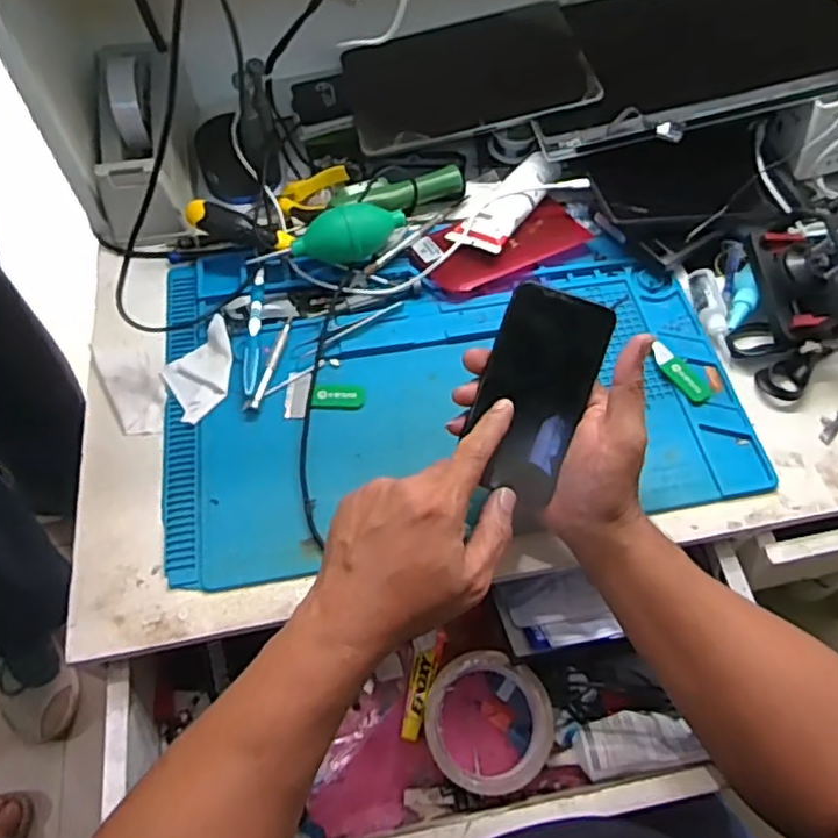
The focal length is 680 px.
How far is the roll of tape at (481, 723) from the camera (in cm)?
52.6
